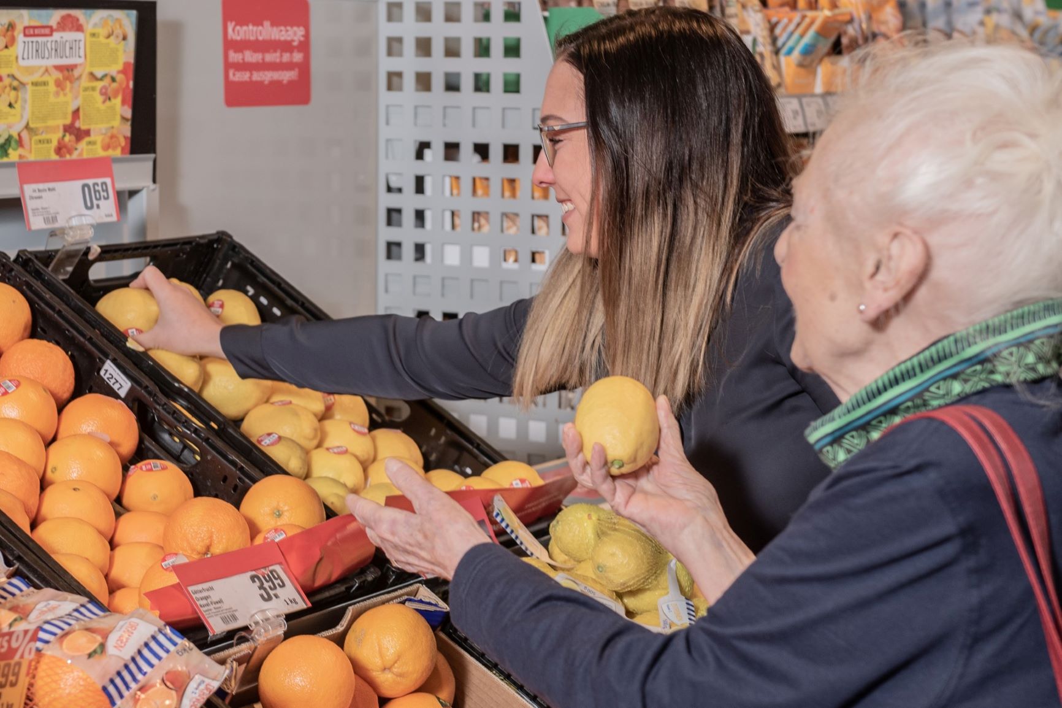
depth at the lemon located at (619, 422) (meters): 1.24
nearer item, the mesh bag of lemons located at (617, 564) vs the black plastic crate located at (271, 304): mesh bag of lemons
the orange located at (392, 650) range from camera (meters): 1.31
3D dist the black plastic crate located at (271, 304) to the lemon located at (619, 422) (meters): 0.66
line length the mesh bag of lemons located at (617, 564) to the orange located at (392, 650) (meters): 0.20
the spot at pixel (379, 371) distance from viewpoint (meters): 1.60
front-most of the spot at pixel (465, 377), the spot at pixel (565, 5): spot at pixel (465, 377)
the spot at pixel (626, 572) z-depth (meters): 1.35
